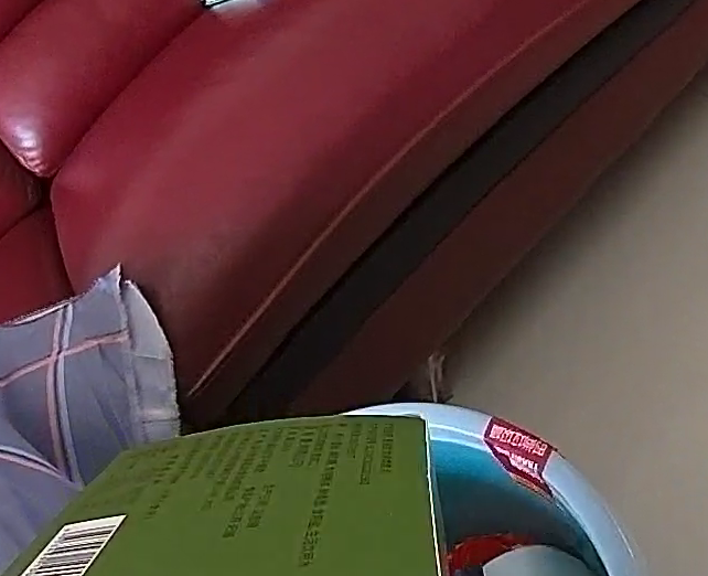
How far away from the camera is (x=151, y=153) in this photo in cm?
68.9

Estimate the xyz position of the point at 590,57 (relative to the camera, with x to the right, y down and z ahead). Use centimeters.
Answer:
(23.8, -25.2, 65.9)

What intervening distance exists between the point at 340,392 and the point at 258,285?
0.577ft

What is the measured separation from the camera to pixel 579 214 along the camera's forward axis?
895mm

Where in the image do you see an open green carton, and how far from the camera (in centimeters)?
(233, 522), 14.2 centimeters

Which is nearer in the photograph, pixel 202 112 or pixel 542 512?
pixel 542 512

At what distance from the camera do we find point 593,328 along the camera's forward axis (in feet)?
2.543

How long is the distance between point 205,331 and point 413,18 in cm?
33.9

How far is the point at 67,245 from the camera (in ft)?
2.380

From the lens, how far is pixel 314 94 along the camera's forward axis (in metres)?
0.592

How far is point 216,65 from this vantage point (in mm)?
731

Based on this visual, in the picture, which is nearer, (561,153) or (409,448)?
(409,448)

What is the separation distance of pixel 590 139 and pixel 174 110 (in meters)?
0.458

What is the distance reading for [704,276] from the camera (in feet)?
2.407

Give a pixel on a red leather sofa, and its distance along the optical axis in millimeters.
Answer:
(233, 68), 698 millimeters

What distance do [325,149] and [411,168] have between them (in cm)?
7.8

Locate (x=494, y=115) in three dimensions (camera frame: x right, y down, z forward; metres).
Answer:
(0.126, -0.164, 0.610)

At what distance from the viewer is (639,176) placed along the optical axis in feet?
2.892

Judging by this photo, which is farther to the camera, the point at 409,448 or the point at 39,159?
the point at 39,159
